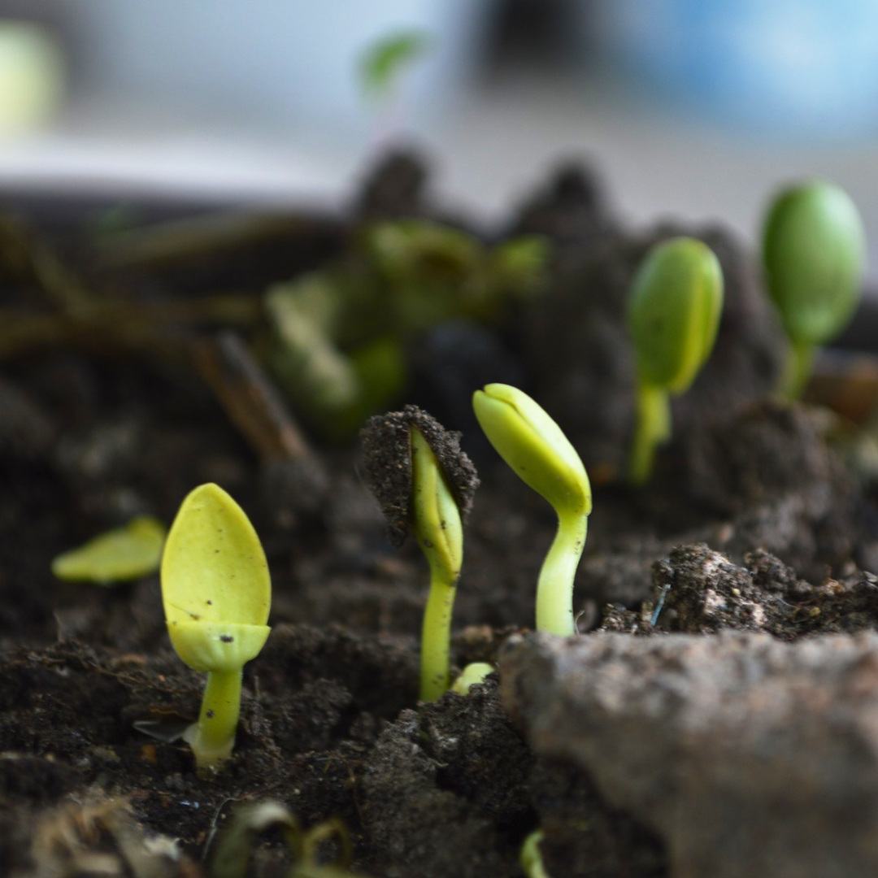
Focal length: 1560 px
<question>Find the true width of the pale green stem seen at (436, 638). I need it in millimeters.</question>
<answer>4</answer>
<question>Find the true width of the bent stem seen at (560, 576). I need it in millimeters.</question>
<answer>4</answer>
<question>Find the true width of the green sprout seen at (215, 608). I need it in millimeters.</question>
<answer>12</answer>
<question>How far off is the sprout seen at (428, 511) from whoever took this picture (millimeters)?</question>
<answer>181</answer>
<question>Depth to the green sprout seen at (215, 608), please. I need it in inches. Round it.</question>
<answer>7</answer>
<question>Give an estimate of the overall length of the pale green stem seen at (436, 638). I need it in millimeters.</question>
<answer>16</answer>
